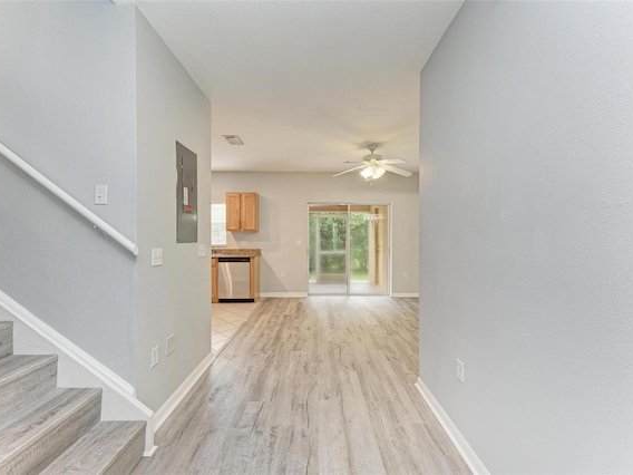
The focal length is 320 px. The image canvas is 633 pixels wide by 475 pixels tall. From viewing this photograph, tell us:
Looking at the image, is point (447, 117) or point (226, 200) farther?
point (226, 200)

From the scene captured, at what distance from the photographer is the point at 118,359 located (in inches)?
76.6

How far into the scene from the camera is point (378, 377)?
9.32 ft

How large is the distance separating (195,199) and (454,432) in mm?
2629

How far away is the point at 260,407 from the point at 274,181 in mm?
5158

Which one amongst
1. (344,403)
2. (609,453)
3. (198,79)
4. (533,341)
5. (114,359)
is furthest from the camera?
(198,79)

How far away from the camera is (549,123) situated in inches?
42.9

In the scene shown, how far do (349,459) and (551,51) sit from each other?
6.96ft

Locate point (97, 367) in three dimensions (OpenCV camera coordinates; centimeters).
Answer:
(-129, 77, 192)

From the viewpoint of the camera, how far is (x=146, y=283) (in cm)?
204

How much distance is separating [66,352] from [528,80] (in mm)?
2706

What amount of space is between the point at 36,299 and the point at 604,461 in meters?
2.72

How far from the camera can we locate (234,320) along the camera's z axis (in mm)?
4926

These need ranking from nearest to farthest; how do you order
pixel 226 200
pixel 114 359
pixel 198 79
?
pixel 114 359 < pixel 198 79 < pixel 226 200

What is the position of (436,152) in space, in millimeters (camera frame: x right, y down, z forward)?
(856, -607, 2237)

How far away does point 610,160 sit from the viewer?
854 millimetres

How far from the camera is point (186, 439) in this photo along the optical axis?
6.51 ft

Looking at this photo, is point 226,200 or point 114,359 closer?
point 114,359

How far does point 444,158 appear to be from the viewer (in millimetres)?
2102

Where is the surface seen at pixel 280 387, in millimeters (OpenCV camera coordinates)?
(-296, 1243, 2647)

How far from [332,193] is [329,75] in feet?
13.6

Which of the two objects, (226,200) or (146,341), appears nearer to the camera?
(146,341)

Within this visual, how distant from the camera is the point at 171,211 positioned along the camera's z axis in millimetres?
2414
